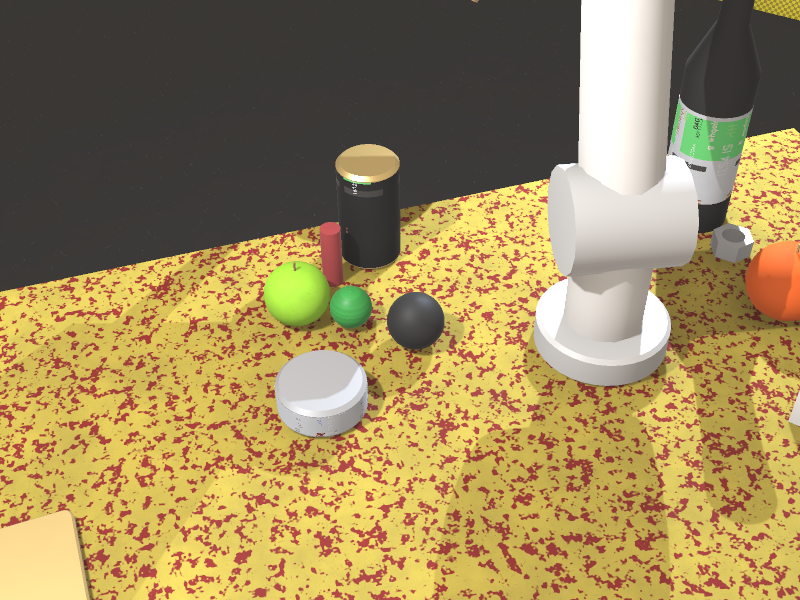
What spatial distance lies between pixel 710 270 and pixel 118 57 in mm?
2646

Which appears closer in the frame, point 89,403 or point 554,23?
point 89,403

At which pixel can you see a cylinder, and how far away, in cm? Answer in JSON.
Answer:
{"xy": [331, 253], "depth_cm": 108.4}

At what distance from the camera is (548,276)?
44.30 inches

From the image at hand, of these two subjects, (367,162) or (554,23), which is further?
(554,23)

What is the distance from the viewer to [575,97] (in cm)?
315.2

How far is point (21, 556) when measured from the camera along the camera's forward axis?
855 millimetres

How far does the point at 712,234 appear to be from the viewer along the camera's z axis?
115.4 cm

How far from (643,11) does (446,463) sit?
0.42 m

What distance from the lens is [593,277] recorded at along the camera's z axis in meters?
0.96

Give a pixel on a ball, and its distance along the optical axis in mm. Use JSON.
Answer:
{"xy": [351, 306], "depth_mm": 1039}

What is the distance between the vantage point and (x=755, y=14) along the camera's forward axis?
353.3cm

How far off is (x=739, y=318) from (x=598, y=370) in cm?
18.8

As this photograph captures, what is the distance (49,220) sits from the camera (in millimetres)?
2727

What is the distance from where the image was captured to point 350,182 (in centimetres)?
106.0

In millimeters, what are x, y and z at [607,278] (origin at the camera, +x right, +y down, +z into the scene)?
(187, -19, 948)

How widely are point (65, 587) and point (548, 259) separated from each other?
595mm

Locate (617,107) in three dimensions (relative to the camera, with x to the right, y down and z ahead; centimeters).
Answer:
(18.0, -15.9, 87.2)

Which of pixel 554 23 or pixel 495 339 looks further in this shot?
pixel 554 23
